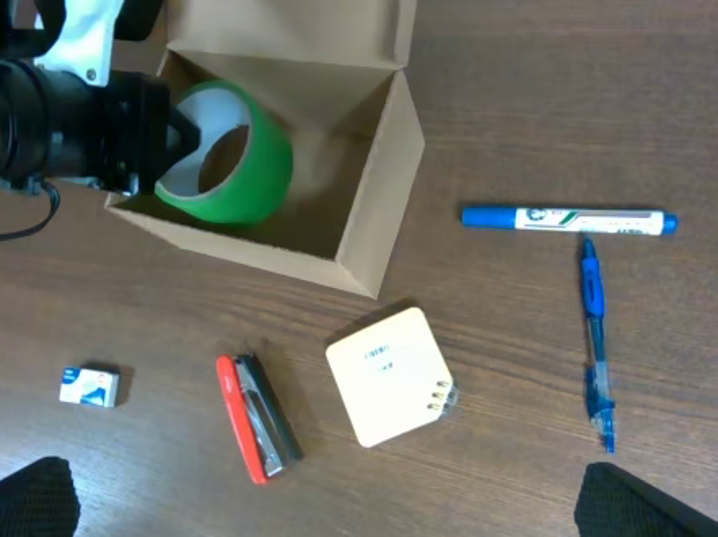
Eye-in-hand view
The blue pen at [599, 397]: how far in front of the fingers, along the direction the hand points?
A. 6.0 centimeters B. 11.3 centimeters C. 21.2 centimeters
=> C
Left or right: where is the blue pen at [599, 397] relative to the jaws?
A. left B. right
=> B
Is the white-blue marker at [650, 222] leftward or rightward of the gripper?
A. left B. right
=> B
How far does the arm still need to advance before the fingertips are even with the white-blue marker?
A. 2.8 centimeters B. 26.6 centimeters C. 6.0 centimeters D. 12.6 centimeters
=> B
